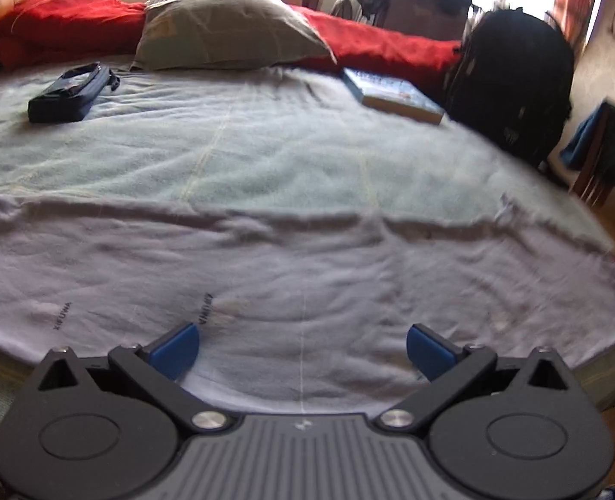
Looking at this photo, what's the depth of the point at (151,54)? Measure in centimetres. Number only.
49.8
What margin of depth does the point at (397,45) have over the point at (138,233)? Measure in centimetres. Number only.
65.5
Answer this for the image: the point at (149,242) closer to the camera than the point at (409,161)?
yes
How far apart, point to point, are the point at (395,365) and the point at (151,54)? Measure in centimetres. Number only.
66.9
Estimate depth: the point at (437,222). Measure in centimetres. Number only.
26.9
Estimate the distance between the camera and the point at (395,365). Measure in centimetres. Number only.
15.9
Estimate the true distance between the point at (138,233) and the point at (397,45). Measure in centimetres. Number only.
99.1
